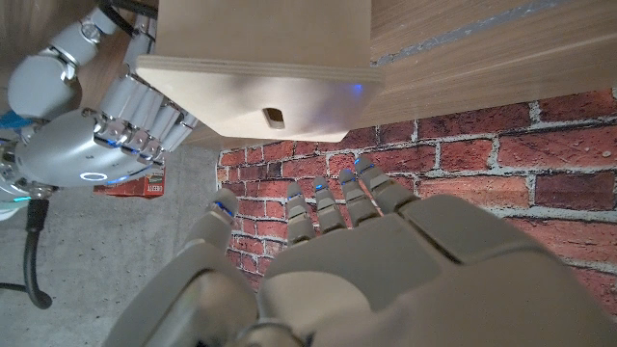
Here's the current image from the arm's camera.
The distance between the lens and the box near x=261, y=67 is 13.2 centimetres.
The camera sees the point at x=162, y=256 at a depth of 89.1 centimetres.
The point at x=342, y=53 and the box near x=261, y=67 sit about 5.3 centimetres from each other.
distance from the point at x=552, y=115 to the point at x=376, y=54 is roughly 34.6 centimetres
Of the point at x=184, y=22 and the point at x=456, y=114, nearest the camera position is the point at x=184, y=22.
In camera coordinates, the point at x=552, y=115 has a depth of 36.8 centimetres.
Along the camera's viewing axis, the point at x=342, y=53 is 14.0 centimetres out.
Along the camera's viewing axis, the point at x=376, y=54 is 28.3 centimetres out.
